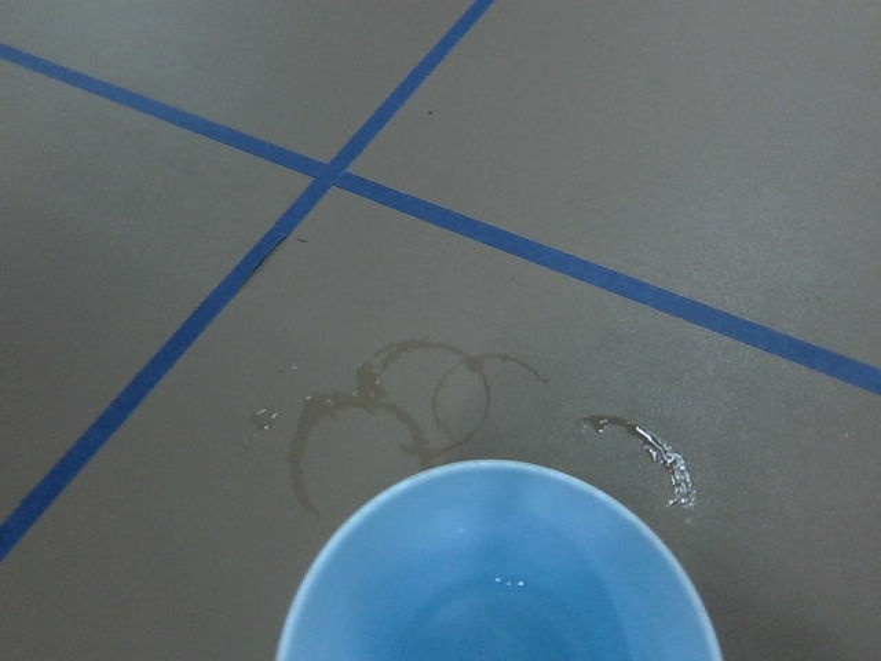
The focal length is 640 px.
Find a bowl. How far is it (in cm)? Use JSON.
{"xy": [510, 561], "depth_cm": 16.5}
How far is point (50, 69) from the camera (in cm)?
35.4
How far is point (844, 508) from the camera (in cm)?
19.8
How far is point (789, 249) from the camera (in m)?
0.251
